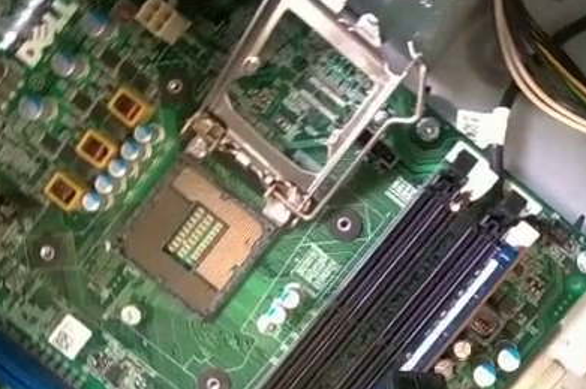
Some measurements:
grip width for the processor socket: 4 cm
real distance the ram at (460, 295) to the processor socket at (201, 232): 9 cm
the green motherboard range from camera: 21 cm
